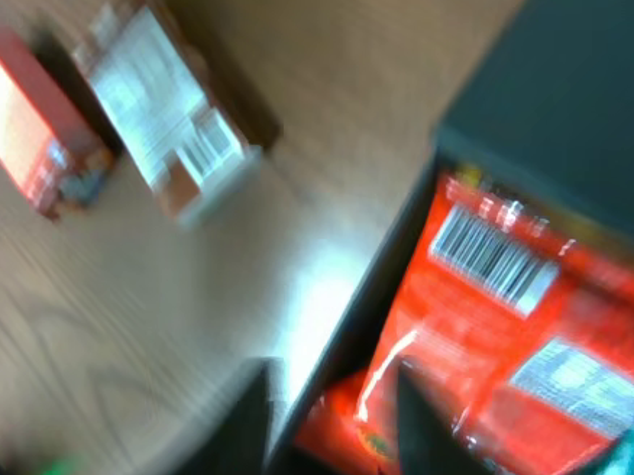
How far do I need to slide sideways to line up with the red snack bag located at (543,338)? No need to be exact. 8 cm to the right
how far do I still have to push forward to be even with the red snack bag located at (543,338)
No need to be exact. 6 cm
